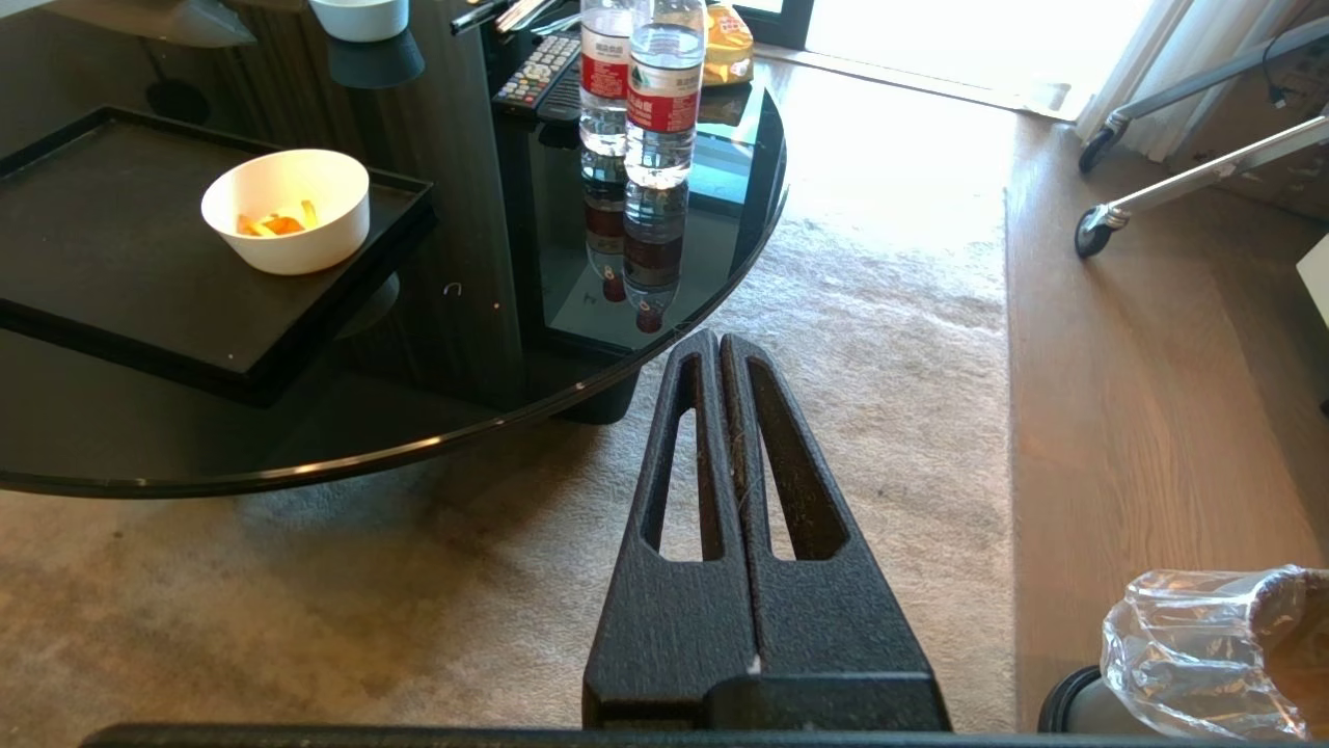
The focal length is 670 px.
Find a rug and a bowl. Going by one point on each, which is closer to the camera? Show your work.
Rug: pixel (380, 598), depth ~ 79.0 cm
Bowl: pixel (312, 175), depth ~ 55.7 cm
Comparison: 55.7 < 79.0
Answer: bowl
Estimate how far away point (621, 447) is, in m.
0.958
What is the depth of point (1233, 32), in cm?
139.2
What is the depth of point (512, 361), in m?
0.479
